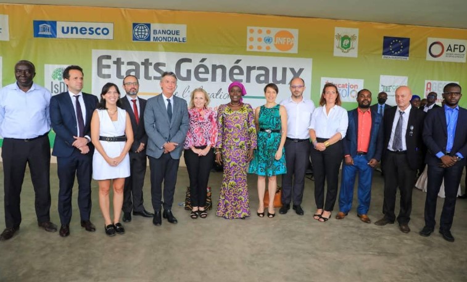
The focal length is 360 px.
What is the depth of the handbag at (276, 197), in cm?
456.2
